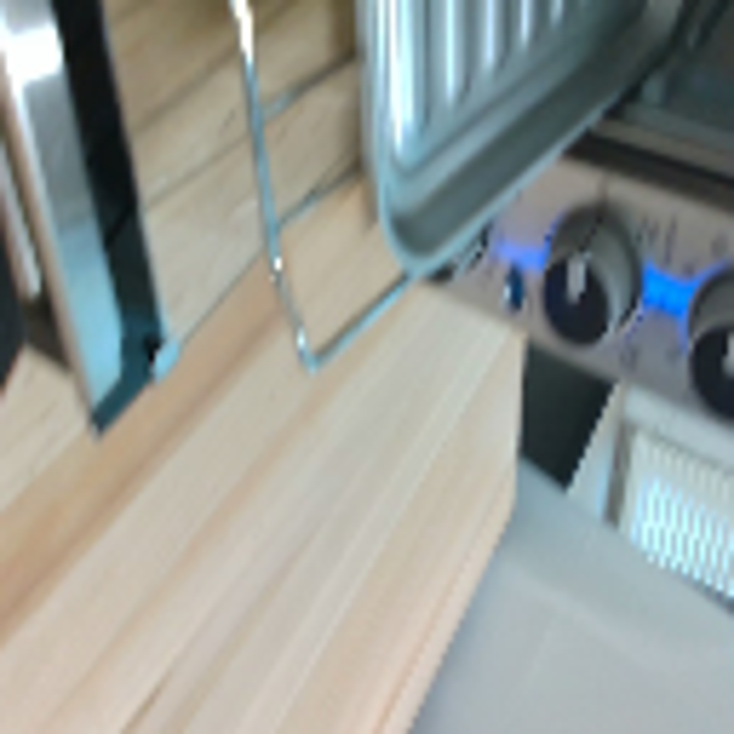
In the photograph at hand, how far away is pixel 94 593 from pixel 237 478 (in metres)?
0.076

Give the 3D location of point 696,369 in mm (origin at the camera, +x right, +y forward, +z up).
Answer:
(120, 262, -1)

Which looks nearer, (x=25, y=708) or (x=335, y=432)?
(x=25, y=708)

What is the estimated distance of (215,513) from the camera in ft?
1.042

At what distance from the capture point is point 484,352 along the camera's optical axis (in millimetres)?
559

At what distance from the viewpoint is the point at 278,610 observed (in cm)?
38.2

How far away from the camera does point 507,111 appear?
0.293 meters

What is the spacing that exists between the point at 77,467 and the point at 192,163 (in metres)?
0.090

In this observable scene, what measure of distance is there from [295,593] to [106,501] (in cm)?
15.4

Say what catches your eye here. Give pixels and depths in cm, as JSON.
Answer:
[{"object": "ribbed grey metal pan", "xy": [490, 100], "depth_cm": 29.2}]

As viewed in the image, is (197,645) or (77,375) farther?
(197,645)

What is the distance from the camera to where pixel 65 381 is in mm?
236

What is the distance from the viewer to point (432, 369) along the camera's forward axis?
18.98 inches

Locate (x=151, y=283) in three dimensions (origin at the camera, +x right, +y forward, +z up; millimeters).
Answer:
(-62, 204, 18)

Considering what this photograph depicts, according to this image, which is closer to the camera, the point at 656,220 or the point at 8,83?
the point at 8,83

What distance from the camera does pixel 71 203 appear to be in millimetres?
177

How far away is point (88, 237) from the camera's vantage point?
0.601 ft

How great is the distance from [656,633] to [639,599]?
1.20 inches
